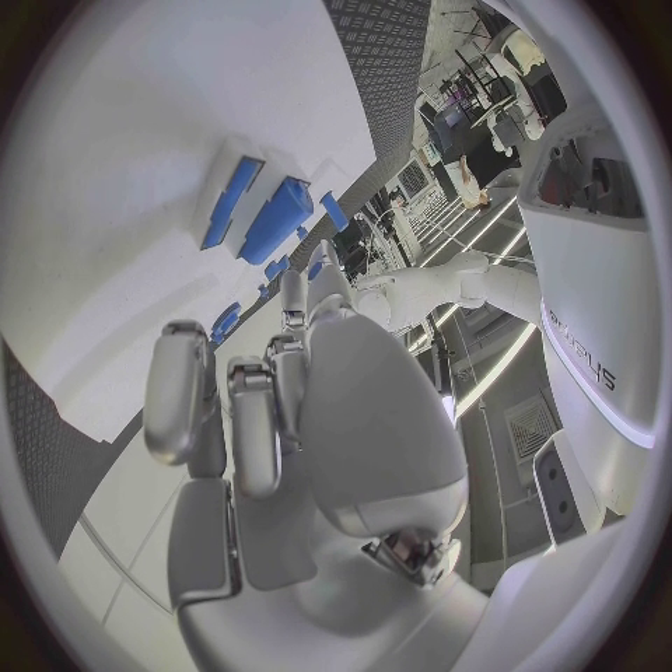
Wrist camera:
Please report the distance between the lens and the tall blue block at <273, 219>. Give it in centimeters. 11.5
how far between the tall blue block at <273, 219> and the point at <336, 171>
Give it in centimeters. 12.9
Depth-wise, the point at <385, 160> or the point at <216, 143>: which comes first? point at <216, 143>
